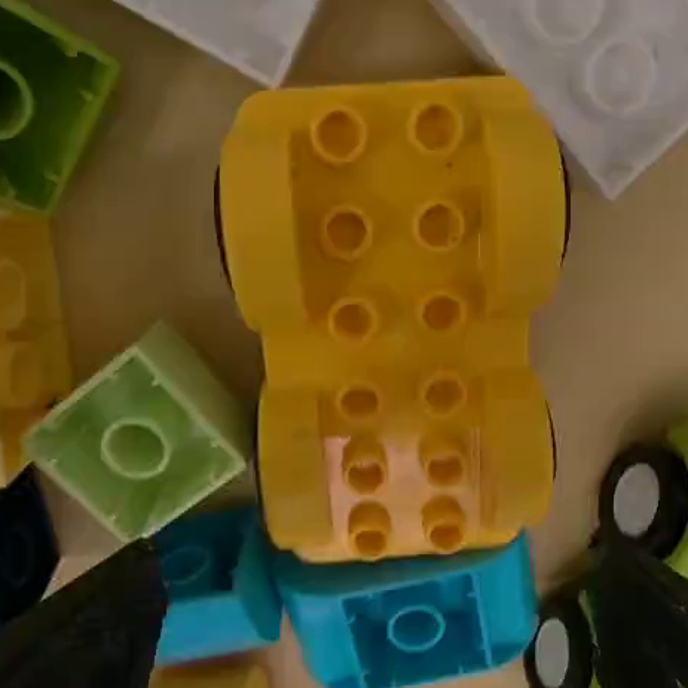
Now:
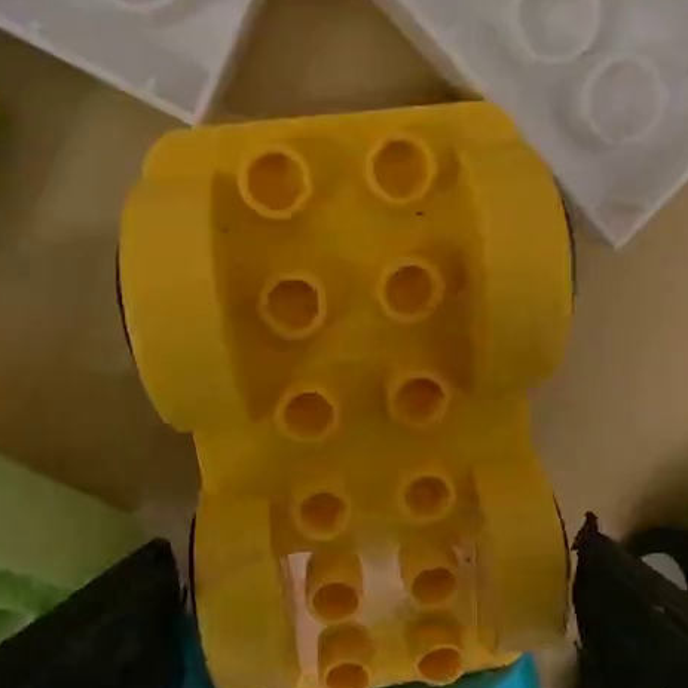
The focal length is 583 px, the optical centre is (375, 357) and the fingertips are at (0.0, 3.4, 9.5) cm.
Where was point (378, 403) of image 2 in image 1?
[408, 316]
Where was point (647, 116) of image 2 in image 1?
[640, 90]
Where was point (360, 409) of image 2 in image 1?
[394, 319]
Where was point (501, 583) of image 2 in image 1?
[499, 474]
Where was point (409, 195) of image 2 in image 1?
[441, 149]
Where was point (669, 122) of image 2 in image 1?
[658, 95]
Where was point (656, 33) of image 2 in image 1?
[650, 19]
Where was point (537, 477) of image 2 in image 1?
[534, 388]
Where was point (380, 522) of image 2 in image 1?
[405, 415]
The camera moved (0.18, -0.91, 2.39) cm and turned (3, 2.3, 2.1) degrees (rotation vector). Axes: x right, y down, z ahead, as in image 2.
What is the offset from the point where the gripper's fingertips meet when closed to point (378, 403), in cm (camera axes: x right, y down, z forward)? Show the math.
Same point in image 1: (408, 316)
Lens distortion: small
With the camera's turn undone = (408, 316) rotated by (-3, -2.3, -2.1) degrees = (384, 346)
Parallax in y = 346 - 403 = -57 px
Pixels from centre = 346 - 357 = -11 px
Depth = (focal length · move down - pixels from centre · move ahead) / parallax = (583 · (-0.91) - (-11) · 2.39) / (-57) = (-530.53 - (-26.29)) / (-57) = -504.24 / (-57) = 8.8 cm
Right of the camera = (x - centre x) · depth / focal length = (378 - 375) · 8.8 / 583 = 0.0 cm
Down from the camera = (y - centre y) · depth / focal length = (403 - 357) · 8.8 / 583 = 0.7 cm
Offset = (right, down, depth) - fingertips = (0.0, 0.7, 8.8) - (0.0, 3.4, 9.5) = (0.0, -2.7, -0.7) cm
Is that point where the fingertips would close? no
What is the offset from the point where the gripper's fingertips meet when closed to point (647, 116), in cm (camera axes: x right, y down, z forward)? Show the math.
Same point in image 1: (640, 90)
Lens distortion: small
With the camera's turn undone = (640, 90) rotated by (-3, -2.3, -2.1) degrees = (598, 121)
Parallax in x = 598 - 647 = -49 px
Pixels from centre = 598 - 375 = 223 px
Depth = (focal length · move right - pixels from centre · move ahead) / parallax = (583 · 0.18 - 223 · 2.39) / (-49) = (104.94 - 532.97) / (-49) = -428.03 / (-49) = 8.7 cm
Right of the camera = (x - centre x) · depth / focal length = (647 - 375) · 8.7 / 583 = 4.1 cm
Down from the camera = (y - centre y) · depth / focal length = (116 - 357) · 8.7 / 583 = -3.6 cm
Offset = (right, down, depth) - fingertips = (4.1, -3.6, 8.7) - (0.0, 3.4, 9.5) = (4.1, -7.0, -0.8) cm
Is that point where the fingertips would close? no
